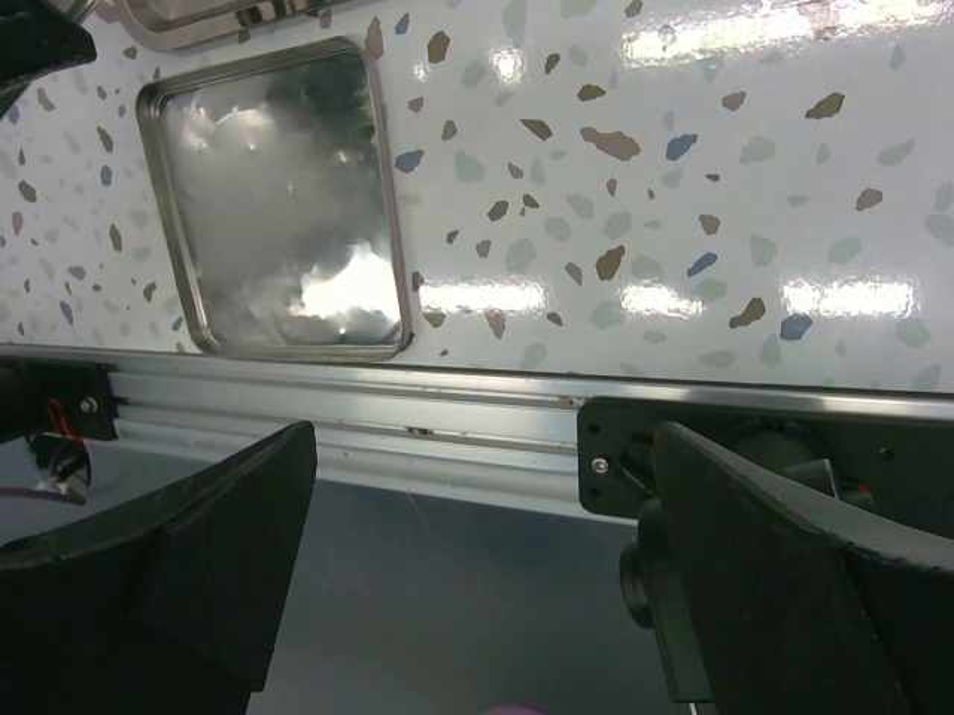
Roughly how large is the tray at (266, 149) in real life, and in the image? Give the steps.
Actual size: about 19.2 cm
Opposite edges: (246, 58), (316, 359)
Apparent size = sqrt((316 - 246)^2 + (359 - 58)^2) = 309 px
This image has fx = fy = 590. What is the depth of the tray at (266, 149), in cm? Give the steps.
Depth = focal length * actual size / apparent size = 590 * 19.2 / 309 = 36.7 cm
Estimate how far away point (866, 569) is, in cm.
6.6
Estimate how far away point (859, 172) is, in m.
0.256
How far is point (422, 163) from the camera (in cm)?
33.2
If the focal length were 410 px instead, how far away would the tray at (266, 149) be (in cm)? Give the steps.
Depth = focal length * actual size / apparent size = 410 * 19.2 / 309 = 25.5 cm
